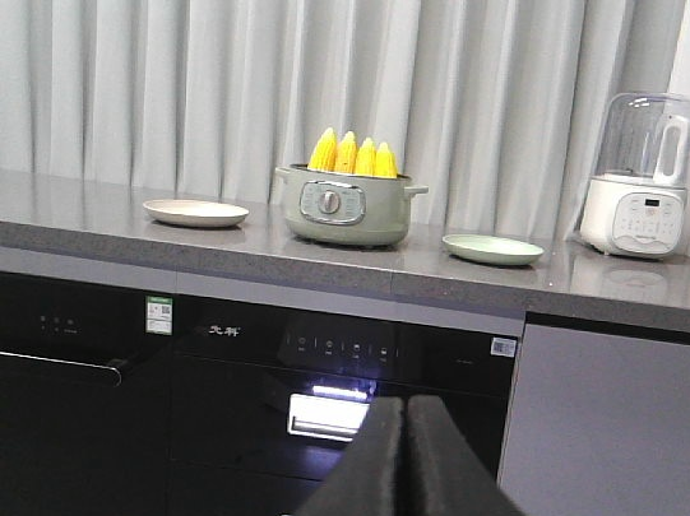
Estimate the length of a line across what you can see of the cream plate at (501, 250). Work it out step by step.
Real span: about 17.6 cm
Opposite edges: (444, 243), (539, 256)
Span in the image = sqrt((539 - 444)^2 + (256 - 243)^2) = 96 px
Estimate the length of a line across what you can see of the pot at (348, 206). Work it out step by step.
Real span: about 23.9 cm
Opposite edges: (283, 200), (409, 213)
Span in the image = sqrt((409 - 283)^2 + (213 - 200)^2) = 127 px
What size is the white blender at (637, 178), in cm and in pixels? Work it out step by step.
Real span: about 35.1 cm
Opposite edges: (627, 253), (650, 94)
Span in the image = sqrt((650 - 627)^2 + (253 - 94)^2) = 161 px
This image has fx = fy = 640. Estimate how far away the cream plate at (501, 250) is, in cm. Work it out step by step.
Depth = focal length * real span / span in the image = 640 * 17.6 / 96 = 117.3 cm
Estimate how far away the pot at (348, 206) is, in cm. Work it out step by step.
Depth = focal length * real span / span in the image = 640 * 23.9 / 127 = 120.4 cm
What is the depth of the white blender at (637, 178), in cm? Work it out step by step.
Depth = focal length * real span / span in the image = 640 * 35.1 / 161 = 139.5 cm
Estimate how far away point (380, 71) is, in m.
1.588
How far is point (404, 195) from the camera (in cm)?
118.7
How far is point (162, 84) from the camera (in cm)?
163.1
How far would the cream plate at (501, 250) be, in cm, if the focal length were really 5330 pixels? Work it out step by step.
Depth = focal length * real span / span in the image = 5330 * 17.6 / 96 = 977.2 cm
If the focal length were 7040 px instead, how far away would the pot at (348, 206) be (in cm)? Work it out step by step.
Depth = focal length * real span / span in the image = 7040 * 23.9 / 127 = 1324.9 cm
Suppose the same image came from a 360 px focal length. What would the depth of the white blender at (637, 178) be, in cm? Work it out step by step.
Depth = focal length * real span / span in the image = 360 * 35.1 / 161 = 78.5 cm
